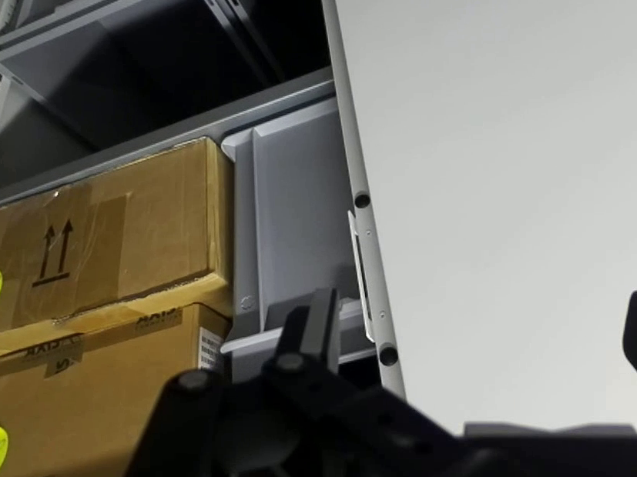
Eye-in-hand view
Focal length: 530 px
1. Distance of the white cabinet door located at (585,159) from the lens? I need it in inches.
15.4 in
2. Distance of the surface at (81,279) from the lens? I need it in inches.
25.5 in
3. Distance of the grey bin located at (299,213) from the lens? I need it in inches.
22.5 in
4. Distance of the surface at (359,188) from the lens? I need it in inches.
18.6 in
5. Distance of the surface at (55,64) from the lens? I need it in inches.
43.1 in
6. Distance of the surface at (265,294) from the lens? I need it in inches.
21.3 in
